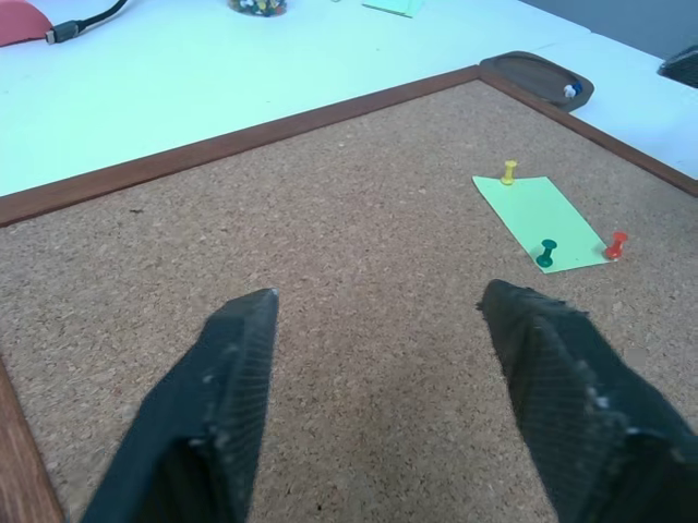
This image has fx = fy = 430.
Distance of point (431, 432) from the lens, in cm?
It's about 14.5 centimetres away.

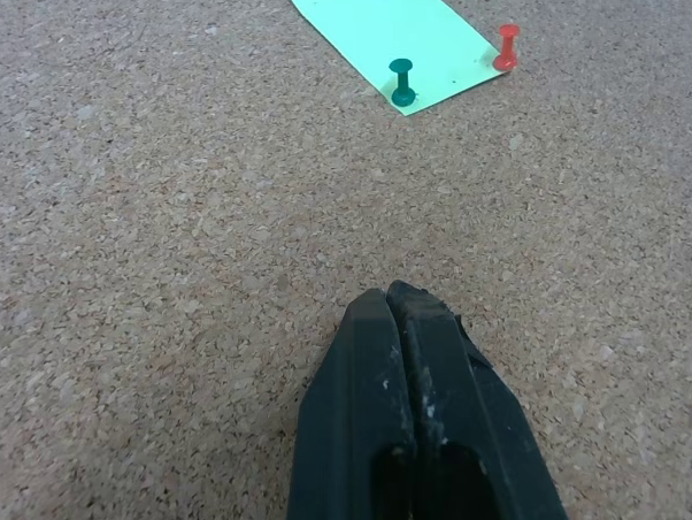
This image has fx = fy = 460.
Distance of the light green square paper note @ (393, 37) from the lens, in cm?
It's about 16.3 centimetres away.

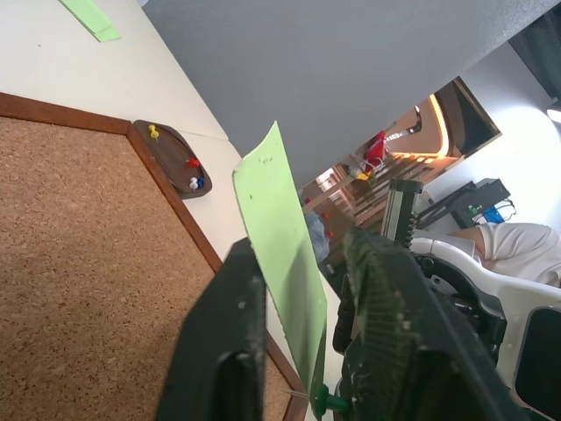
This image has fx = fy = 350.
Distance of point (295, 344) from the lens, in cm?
It's about 9.1 centimetres away.

